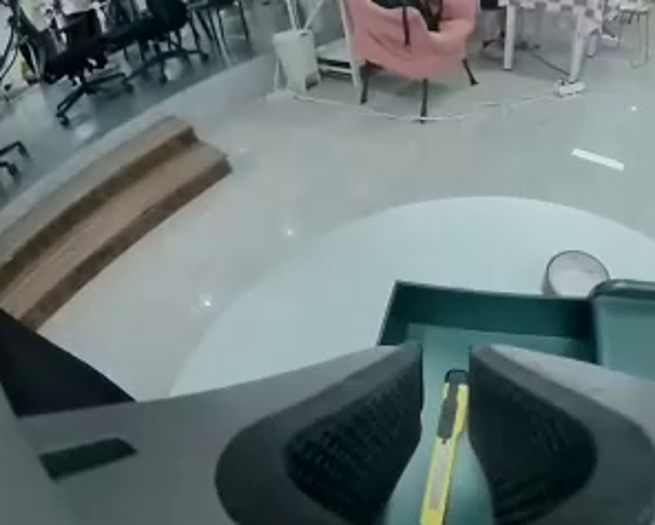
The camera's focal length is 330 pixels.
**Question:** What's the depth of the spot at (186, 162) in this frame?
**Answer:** 198 cm

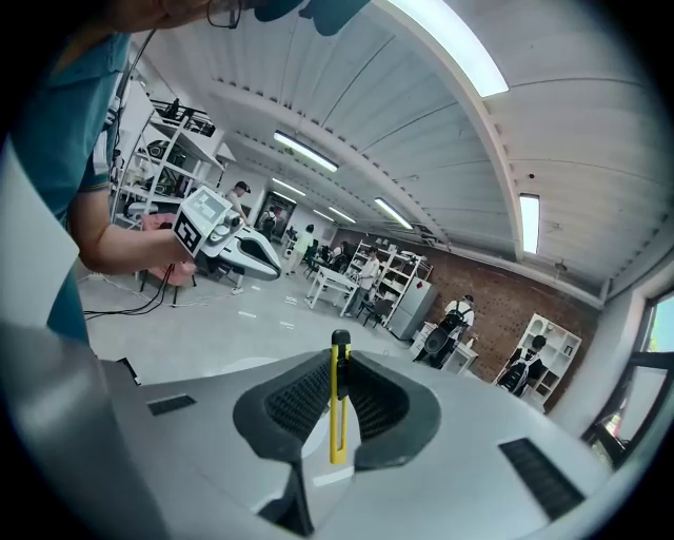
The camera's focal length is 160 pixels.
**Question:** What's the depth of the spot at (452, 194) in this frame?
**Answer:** 239 cm

